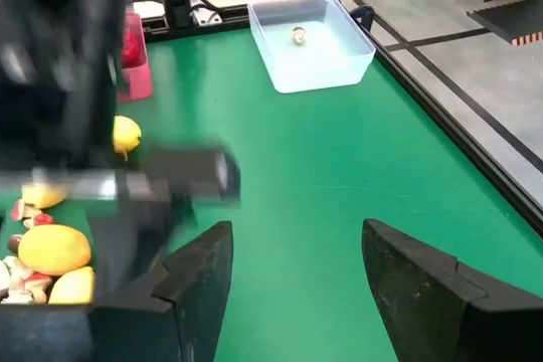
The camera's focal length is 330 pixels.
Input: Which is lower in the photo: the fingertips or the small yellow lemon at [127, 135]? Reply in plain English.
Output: In the photo, the fingertips appear lower than the small yellow lemon at [127, 135].
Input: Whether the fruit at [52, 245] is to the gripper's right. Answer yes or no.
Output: no
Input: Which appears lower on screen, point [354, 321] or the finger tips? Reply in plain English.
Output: In the photo, point [354, 321] appears lower than the finger tips.
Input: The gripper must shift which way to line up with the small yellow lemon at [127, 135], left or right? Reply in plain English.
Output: Left, I think.
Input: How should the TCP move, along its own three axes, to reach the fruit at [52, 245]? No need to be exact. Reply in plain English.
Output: Shift 25 cm left, 14 cm down and 22 cm forward.
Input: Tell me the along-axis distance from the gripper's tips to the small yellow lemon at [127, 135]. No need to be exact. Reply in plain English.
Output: 38 cm or so.
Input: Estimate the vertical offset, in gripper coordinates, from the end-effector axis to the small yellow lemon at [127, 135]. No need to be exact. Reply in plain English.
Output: It's 5 cm down in the gripper's frame.
